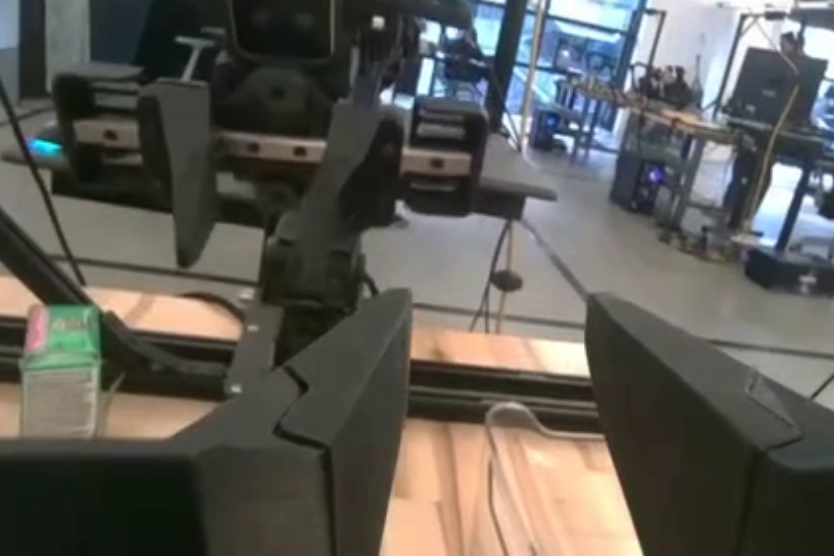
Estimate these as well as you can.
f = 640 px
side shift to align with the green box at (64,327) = left 24.9 centimeters
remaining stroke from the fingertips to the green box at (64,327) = 24.2 centimeters
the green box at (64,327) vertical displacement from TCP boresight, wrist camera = down 15.2 centimeters
